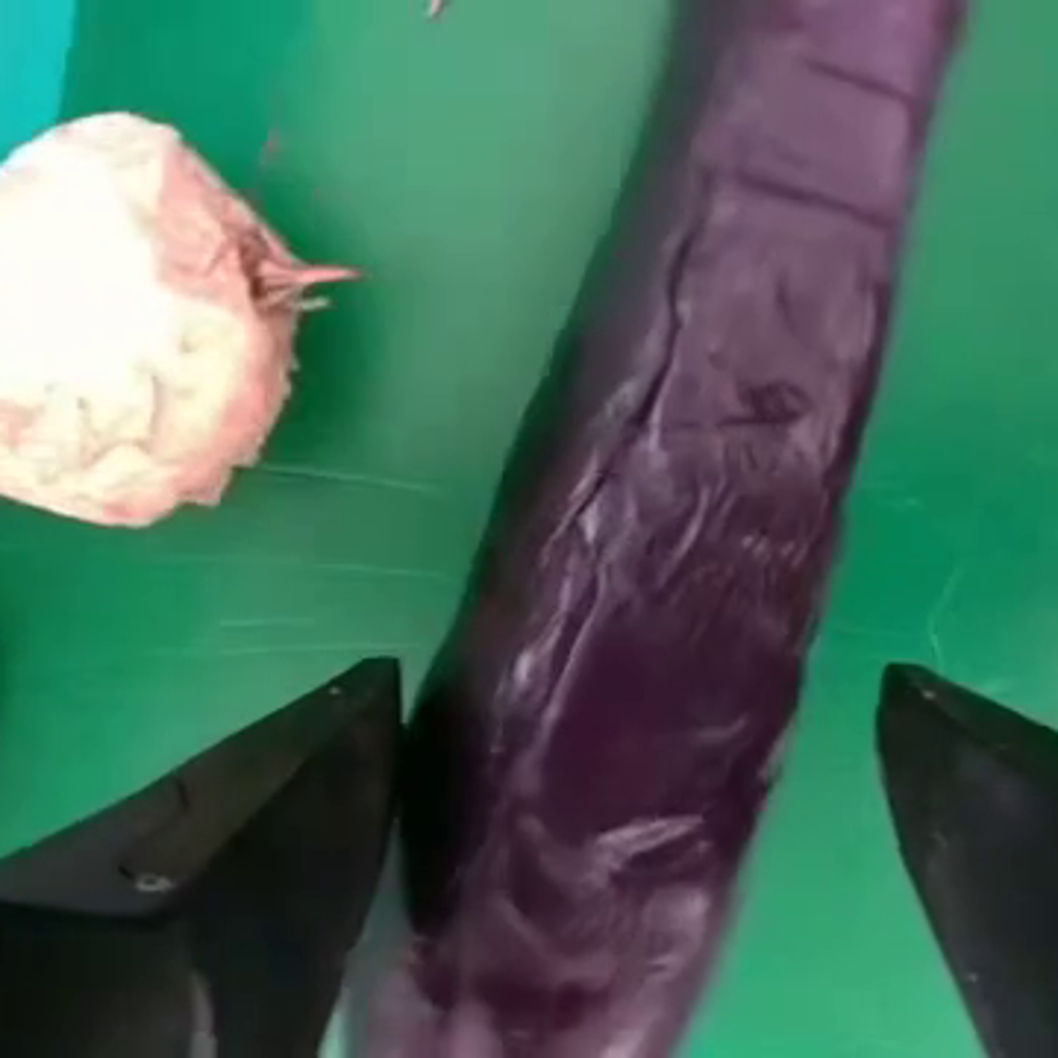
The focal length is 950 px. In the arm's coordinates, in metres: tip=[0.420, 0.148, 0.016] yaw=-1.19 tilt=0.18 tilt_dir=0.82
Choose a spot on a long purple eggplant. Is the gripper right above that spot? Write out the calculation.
Long purple eggplant: at (612, 695)
Going straight down, the gripper lands at: (645, 704)
Offset right in the picture ≈ -0.004 m
Offset up in the picture ≈ 0.007 m
Picture right, in the arm's axes = (cos(yaw), sin(yaw)) = (cos(-1.19), sin(-1.19)) = (0.372, -0.928)
Picture up, in the arm's axes = (-sin(yaw), cos(yaw)) = (0.928, 0.372)
Move = offset right × picture right + offset up × picture up = -0.004 × (0.372, -0.928) + 0.007 × (0.928, 0.372) = (0.005, 0.006) m
Target = tip + move = (0.420, 0.148) + (0.005, 0.006) = (0.425, 0.154) m
Length of the move = √(0.005² + 0.006²) = 0.008 m
Lined up (within 0.02 m)? 0.008 < 0.02, so yes
